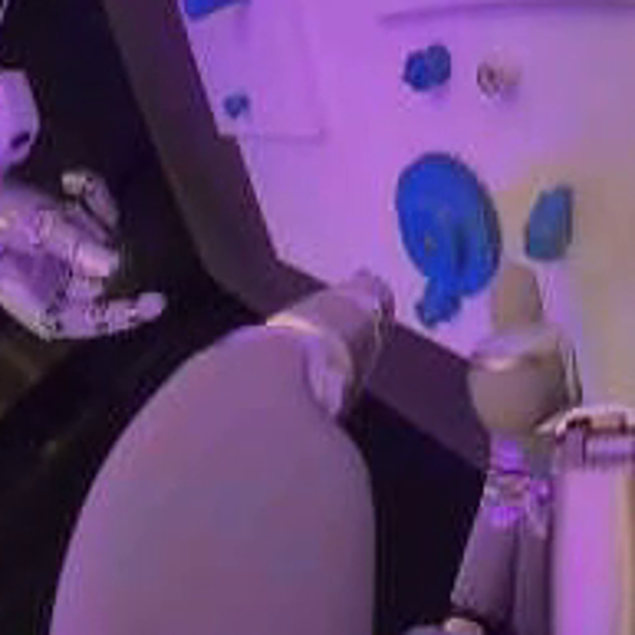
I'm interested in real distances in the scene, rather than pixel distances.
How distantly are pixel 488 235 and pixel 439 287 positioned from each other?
0.038 metres

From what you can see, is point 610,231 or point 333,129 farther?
point 333,129

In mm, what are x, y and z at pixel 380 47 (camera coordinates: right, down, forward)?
(25, -102, 198)

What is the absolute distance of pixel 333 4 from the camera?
20.5cm

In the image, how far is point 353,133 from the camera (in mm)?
249

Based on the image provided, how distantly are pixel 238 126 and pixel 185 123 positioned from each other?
0.180 metres

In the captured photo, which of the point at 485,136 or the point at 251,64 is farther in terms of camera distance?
the point at 251,64

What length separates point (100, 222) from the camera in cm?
35.8

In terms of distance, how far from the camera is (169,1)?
364mm

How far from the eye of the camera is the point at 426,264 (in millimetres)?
214

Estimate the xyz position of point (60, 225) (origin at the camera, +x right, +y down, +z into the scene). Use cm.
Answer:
(-19.0, -5.6, 30.8)

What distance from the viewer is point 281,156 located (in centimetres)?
33.7

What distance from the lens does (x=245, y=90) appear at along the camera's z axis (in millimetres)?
302

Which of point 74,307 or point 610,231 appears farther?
point 74,307

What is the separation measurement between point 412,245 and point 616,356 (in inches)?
4.18

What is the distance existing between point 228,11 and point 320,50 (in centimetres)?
8.1

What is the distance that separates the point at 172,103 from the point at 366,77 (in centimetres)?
34.6

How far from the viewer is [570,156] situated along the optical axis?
0.143m

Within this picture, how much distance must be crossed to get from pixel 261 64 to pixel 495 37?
0.166 meters

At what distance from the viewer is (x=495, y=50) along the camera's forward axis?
0.149 metres

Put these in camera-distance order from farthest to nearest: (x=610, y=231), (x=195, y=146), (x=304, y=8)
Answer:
1. (x=195, y=146)
2. (x=304, y=8)
3. (x=610, y=231)

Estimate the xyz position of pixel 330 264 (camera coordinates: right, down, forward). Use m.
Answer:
(0.010, -0.034, 0.360)

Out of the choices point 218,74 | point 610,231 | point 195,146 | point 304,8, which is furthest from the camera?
point 195,146
